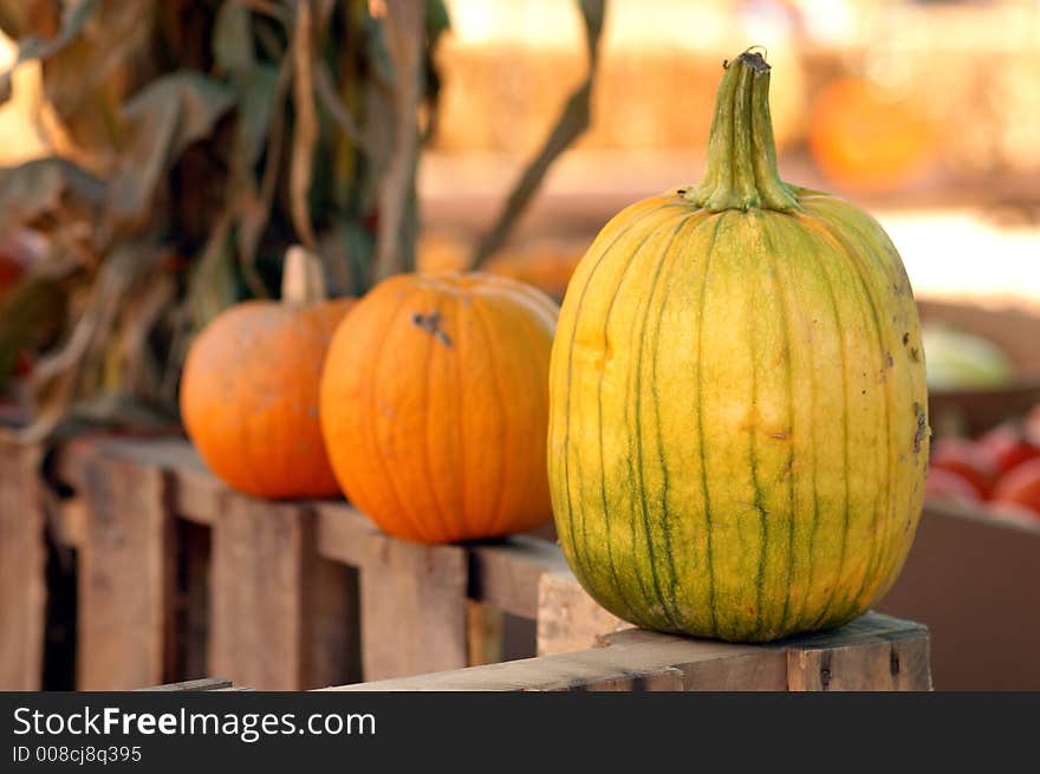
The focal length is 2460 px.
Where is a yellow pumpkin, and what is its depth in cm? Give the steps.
Position in the image: (738, 397)
Opposite edges: (733, 638), (747, 52)
Size in pixels = sqrt((747 - 733)^2 + (638 - 52)^2) = 586 px
True size ≈ 30.8 cm
Distance = focal length * true size / size in pixels = 2460 * 30.8 / 586 = 129.3 cm
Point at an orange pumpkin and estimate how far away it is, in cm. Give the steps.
Position in the image: (442, 405)
Opposite edges: (442, 540), (447, 273)
Size in pixels = sqrt((447 - 442)^2 + (540 - 273)^2) = 267 px
True size ≈ 16.9 cm
Distance = focal length * true size / size in pixels = 2460 * 16.9 / 267 = 155.7 cm
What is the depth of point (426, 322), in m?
1.560
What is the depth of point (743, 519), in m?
1.284
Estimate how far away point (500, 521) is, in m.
1.587
